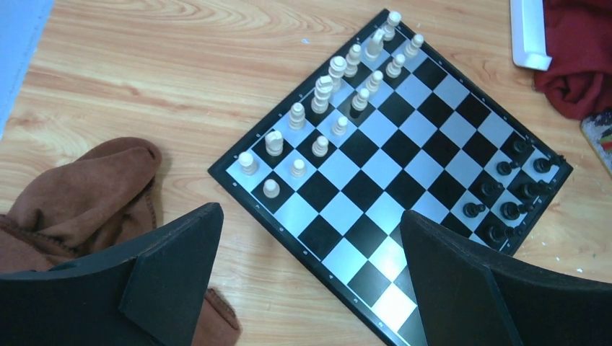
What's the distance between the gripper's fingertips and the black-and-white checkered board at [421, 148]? 221 millimetres.
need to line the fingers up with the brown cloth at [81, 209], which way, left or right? Left.
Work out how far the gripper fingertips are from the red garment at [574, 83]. 378 millimetres.
